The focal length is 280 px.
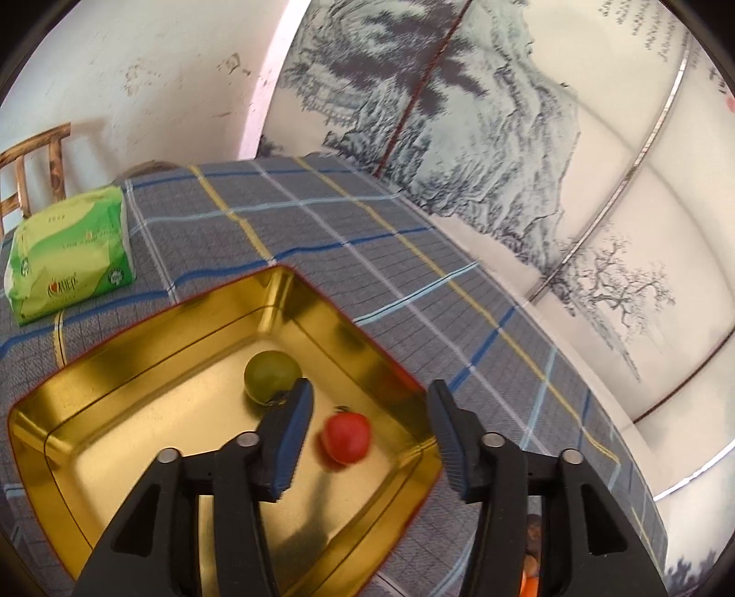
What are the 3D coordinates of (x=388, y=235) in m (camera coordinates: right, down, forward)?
(0.030, -0.112, 0.408)

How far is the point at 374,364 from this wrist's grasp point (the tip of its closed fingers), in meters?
0.06

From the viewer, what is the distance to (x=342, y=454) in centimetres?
15.4

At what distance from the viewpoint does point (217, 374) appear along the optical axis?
173 millimetres

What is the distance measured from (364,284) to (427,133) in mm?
473

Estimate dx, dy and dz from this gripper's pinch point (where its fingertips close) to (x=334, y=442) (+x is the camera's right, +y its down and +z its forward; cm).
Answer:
(-2.2, 4.2, 2.7)

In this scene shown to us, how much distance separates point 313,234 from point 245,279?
169 millimetres

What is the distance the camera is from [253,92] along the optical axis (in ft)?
2.29

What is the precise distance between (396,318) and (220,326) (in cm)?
17.1

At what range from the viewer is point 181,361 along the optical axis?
0.16 meters

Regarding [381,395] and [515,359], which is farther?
[515,359]

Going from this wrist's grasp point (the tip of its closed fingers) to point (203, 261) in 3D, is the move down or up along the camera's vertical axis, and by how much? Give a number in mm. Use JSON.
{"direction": "up", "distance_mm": 82}

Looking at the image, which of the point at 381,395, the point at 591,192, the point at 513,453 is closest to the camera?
the point at 513,453

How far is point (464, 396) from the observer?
0.835 feet

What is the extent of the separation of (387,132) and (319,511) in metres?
0.73

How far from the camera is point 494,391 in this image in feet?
0.91

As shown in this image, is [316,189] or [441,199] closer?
[316,189]

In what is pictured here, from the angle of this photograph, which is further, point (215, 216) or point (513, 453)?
point (215, 216)

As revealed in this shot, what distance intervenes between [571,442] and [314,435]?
33.0 centimetres

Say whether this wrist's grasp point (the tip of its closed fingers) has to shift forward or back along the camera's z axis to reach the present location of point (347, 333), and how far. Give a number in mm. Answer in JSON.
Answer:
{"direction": "forward", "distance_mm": 66}

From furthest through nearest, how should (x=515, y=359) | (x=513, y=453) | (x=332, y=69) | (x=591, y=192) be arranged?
(x=332, y=69) > (x=591, y=192) > (x=515, y=359) > (x=513, y=453)

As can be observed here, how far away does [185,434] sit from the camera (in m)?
0.14

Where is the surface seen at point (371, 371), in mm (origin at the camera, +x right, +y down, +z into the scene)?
(2, 43, 197)

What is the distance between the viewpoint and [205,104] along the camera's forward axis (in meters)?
0.60

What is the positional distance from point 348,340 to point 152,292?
0.17 meters

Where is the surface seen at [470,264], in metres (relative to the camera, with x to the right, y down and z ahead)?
(0.177, -0.082, 0.468)

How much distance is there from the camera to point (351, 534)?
0.14m
